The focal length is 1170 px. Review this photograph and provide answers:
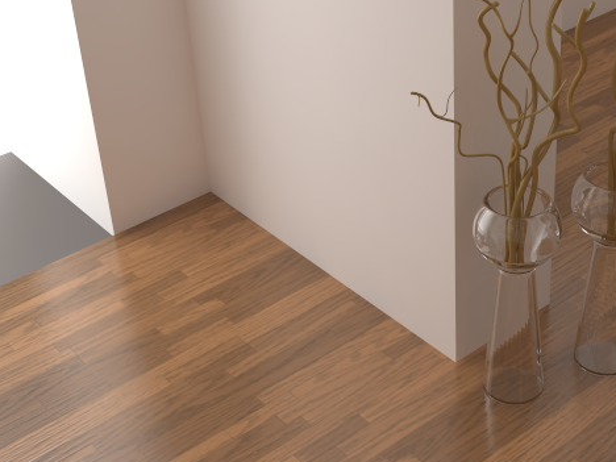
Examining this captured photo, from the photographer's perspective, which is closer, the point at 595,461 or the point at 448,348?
the point at 595,461

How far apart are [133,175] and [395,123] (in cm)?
105

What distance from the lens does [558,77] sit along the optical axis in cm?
241

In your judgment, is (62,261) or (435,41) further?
(62,261)

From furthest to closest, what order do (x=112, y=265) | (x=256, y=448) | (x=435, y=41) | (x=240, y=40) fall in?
(x=112, y=265)
(x=240, y=40)
(x=256, y=448)
(x=435, y=41)

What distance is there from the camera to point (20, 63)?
3.65 m

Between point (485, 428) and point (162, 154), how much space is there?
1350mm

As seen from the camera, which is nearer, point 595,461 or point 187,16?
point 595,461

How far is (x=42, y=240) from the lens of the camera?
4.31 m

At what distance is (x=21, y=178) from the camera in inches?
163

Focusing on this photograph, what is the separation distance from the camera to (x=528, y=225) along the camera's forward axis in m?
2.53

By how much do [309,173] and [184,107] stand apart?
55 cm

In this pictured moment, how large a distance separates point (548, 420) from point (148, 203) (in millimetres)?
1438

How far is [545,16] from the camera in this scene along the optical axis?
8.64 feet

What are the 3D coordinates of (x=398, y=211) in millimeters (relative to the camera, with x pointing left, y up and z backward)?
(-226, 50, -2915)

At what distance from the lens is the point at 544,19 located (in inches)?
104

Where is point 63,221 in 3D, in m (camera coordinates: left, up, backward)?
(0.89, 0.04, -4.33)

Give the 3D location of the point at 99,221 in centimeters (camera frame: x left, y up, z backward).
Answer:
(64, 3, -363)

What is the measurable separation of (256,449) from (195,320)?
1.73ft

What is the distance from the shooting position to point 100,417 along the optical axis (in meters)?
2.91

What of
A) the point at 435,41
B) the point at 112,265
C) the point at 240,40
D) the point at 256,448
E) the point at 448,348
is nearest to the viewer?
the point at 435,41

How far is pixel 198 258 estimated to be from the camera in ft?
11.3

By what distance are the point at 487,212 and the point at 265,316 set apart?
2.78 feet
